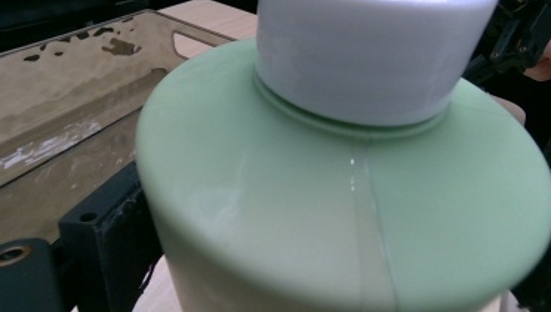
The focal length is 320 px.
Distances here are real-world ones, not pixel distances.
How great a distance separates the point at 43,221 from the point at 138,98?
203mm

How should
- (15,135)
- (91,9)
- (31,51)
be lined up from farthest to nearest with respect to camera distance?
(91,9) > (15,135) > (31,51)

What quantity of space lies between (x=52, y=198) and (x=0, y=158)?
0.467ft

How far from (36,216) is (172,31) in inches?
9.93

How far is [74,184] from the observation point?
0.210 metres

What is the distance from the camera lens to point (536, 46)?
274mm

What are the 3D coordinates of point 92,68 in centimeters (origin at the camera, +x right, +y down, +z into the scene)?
(-19.5, -9.4, 34.7)

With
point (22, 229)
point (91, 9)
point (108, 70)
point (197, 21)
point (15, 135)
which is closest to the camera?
point (22, 229)

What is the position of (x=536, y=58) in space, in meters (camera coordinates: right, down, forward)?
(0.234, -0.087, 0.276)

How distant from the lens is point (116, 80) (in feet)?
1.236

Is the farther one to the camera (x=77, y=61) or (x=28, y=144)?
(x=77, y=61)

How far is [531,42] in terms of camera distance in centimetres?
27.1

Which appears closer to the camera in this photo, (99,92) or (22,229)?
(22,229)

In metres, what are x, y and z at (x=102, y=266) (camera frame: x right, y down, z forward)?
(-0.035, 0.023, 0.066)

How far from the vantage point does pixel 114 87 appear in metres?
0.379

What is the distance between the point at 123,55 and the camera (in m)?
0.371

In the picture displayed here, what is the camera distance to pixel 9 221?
0.607 feet

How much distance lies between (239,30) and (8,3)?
90.9 centimetres

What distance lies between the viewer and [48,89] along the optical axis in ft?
1.048

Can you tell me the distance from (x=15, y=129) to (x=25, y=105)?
25 millimetres

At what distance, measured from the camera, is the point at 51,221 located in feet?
0.682

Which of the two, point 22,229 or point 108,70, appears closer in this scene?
point 22,229
